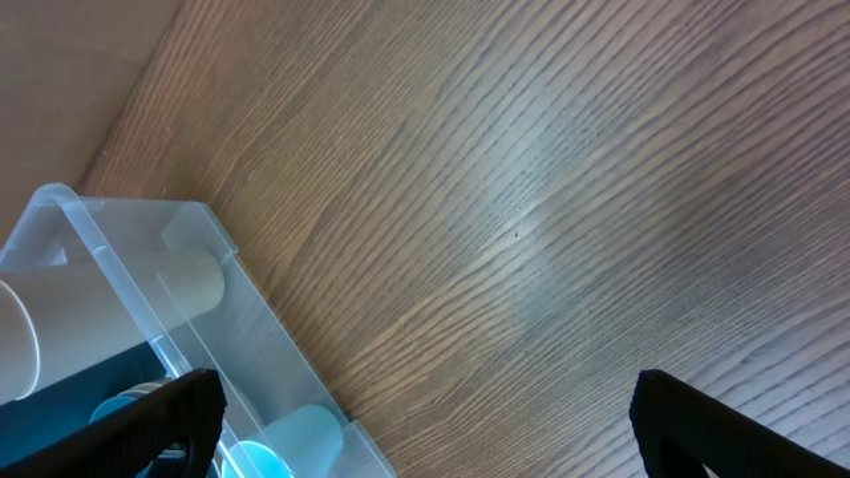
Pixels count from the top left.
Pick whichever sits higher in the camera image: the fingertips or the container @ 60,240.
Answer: the container @ 60,240
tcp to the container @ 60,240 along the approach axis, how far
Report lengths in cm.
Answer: 25.2
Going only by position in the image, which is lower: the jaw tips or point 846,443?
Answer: point 846,443
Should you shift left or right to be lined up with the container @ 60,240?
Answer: left
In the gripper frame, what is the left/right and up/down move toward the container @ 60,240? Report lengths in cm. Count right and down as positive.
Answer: -30.6, 8.1
